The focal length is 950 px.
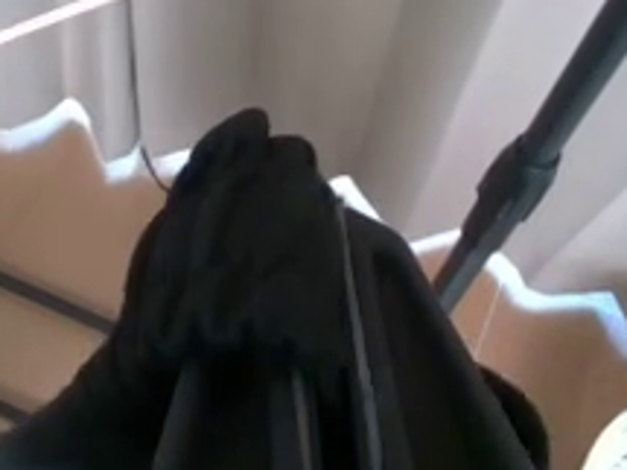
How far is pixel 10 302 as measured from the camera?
127.3 centimetres

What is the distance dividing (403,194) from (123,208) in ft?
1.345

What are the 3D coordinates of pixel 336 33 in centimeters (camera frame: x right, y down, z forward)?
(2.3, -22.0, 105.9)

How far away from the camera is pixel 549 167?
1.582ft

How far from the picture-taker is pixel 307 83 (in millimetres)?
1129

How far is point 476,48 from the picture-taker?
0.965m

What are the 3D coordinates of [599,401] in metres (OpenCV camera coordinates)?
(0.391, 0.230, 1.329)

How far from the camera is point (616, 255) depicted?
122.7cm

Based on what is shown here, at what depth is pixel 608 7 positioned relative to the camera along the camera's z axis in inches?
15.34

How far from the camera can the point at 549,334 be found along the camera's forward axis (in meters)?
1.365

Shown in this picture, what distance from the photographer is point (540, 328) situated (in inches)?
53.86

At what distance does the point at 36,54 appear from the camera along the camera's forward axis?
1288 mm

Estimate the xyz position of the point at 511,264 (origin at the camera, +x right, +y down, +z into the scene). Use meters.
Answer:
(0.273, 0.042, 1.343)
